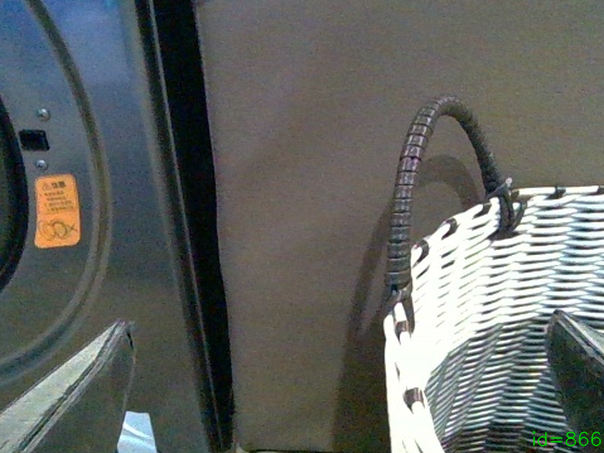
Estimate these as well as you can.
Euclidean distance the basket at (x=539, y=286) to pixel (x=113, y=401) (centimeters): 37.9
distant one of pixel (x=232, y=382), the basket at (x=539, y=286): pixel (x=232, y=382)
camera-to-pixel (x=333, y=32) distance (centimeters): 31.9
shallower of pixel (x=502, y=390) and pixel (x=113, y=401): pixel (x=113, y=401)
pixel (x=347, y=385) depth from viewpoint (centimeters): 47.5
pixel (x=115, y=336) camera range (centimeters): 9.2
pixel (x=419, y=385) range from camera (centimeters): 21.8
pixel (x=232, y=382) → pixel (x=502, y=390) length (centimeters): 25.7
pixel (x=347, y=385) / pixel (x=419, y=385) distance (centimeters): 26.9
